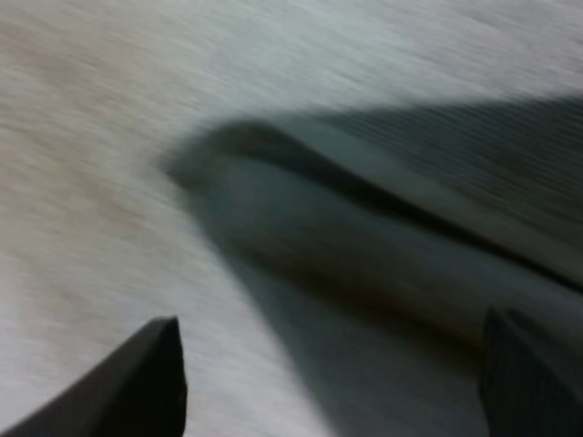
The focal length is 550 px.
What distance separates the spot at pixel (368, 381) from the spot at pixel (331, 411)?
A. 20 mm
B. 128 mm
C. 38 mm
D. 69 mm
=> A
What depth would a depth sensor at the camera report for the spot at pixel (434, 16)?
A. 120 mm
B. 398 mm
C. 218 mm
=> C
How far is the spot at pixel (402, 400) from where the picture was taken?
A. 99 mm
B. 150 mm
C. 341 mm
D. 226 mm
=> D
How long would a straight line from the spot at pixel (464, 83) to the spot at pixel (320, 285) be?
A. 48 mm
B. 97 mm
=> B
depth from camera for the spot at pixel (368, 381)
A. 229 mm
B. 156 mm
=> A
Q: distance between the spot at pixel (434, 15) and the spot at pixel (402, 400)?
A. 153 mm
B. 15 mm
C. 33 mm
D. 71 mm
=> A
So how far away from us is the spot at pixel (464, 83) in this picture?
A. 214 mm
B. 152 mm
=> A
